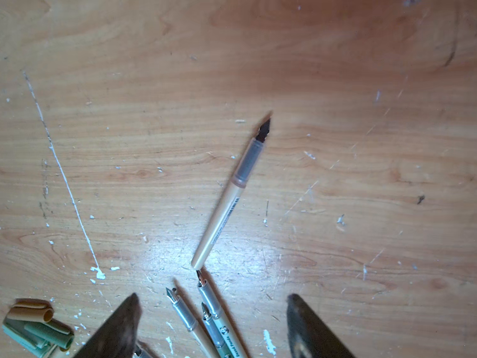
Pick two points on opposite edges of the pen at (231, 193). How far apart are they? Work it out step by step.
Real size ≈ 12.7 cm
Edge pixels: (195, 269), (270, 115)
Size in pixels = sqrt((270 - 195)^2 + (269 - 115)^2) = 171 px
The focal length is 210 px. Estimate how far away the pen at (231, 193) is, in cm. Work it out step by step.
Distance from the camera = focal length * real size / size in pixels = 210 * 12.7 / 171 = 15.6 cm
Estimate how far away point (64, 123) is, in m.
0.173
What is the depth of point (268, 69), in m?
0.132
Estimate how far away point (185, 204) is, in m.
0.172
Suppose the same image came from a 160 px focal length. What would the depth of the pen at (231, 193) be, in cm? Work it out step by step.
Distance from the camera = focal length * real size / size in pixels = 160 * 12.7 / 171 = 11.9 cm
